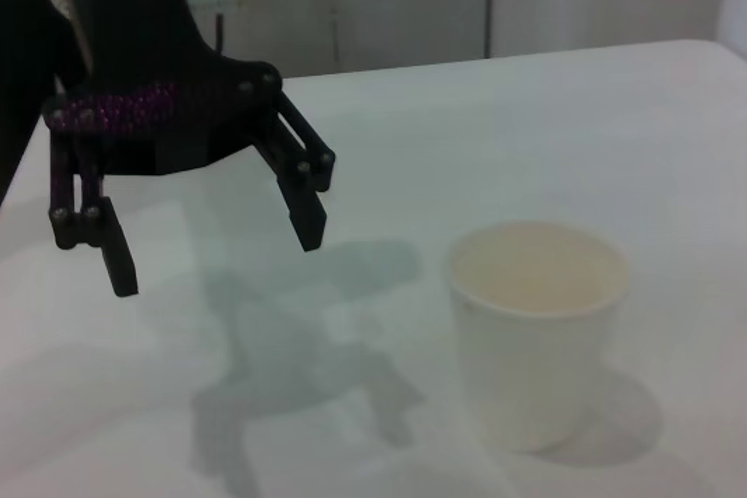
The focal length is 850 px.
[request] Tell me how wide the cup is. I need it in cm. No need to be exact.
[reply] It measures about 6 centimetres.
[request] Need to know how long the cup is before moving on. I need it in cm. No need to be exact.
[reply] around 10 centimetres
